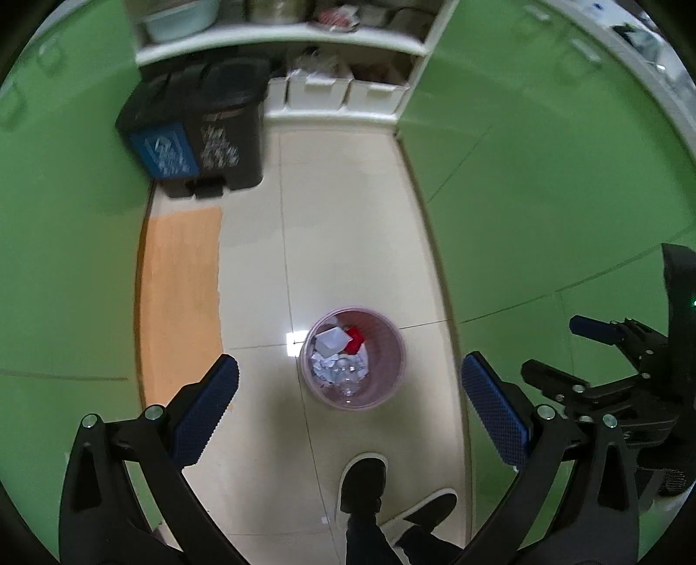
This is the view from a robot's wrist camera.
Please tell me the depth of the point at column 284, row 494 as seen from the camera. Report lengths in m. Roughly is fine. Looks like 0.55 m.
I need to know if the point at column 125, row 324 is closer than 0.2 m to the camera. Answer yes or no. no
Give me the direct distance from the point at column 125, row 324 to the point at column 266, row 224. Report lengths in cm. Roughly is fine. I get 52 cm.
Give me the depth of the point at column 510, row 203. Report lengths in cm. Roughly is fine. Depth: 48 cm.
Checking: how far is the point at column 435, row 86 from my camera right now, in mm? About 630 mm from the camera.
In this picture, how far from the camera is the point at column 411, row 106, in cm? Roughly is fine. The depth is 79 cm.
